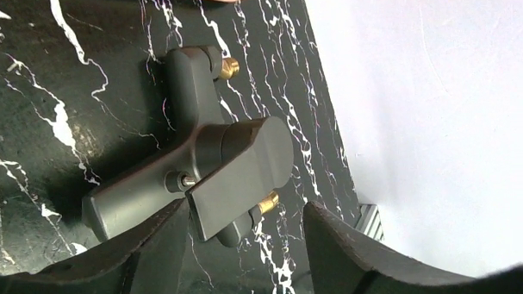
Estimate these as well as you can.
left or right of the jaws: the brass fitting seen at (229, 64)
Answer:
left
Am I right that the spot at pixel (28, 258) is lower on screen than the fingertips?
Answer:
yes
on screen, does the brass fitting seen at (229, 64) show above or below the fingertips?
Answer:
above
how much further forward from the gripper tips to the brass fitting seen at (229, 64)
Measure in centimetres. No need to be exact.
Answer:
19 centimetres
